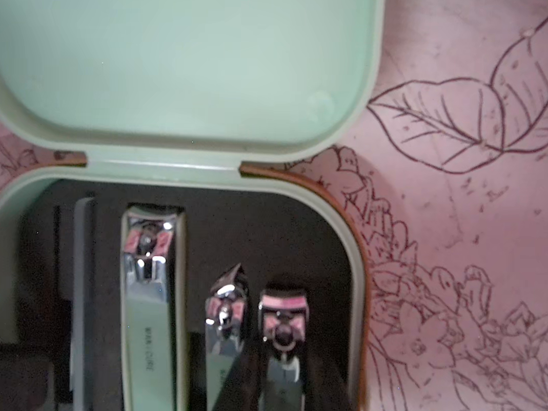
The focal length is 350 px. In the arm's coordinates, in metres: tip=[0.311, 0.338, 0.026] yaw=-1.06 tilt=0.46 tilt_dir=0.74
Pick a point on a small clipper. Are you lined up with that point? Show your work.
Small clipper: pixel (281, 315)
Where the gripper would land: (284, 359)
Offset right in the image ≈ -0.001 m
Offset up in the image ≈ 0.013 m
Image right, in the arm's axes = (cos(yaw), sin(yaw)) = (cos(-1.06), sin(-1.06)) = (0.489, -0.872)
Image up, in the arm's axes = (-sin(yaw), cos(yaw)) = (0.872, 0.489)
Move = offset right × image right + offset up × image up = -0.001 × (0.489, -0.872) + 0.013 × (0.872, 0.489) = (0.011, 0.007) m
Goal = tip + move = (0.311, 0.338) + (0.011, 0.007) = (0.322, 0.345) m
Distance to move = √(0.011² + 0.007²) = 0.013 m
Lined up (within 0.02 m)? 0.013 < 0.02, so yes
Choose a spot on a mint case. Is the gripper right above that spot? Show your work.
Mint case: pixel (171, 21)
Where the gripper would land: (284, 359)
Offset right in the image ≈ -0.029 m
Offset up in the image ≈ 0.084 m
Image right, in the arm's axes = (cos(yaw), sin(yaw)) = (cos(-1.06), sin(-1.06)) = (0.489, -0.872)
Image up, in the arm's axes = (-sin(yaw), cos(yaw)) = (0.872, 0.489)
Move = offset right × image right + offset up × image up = -0.029 × (0.489, -0.872) + 0.084 × (0.872, 0.489) = (0.059, 0.066) m
Goal = tip + move = (0.311, 0.338) + (0.059, 0.066) = (0.370, 0.404) m
Distance to move = √(0.059² + 0.066²) = 0.089 m
Lined up (within 0.02 m)? 0.089 ≥ 0.02, so no
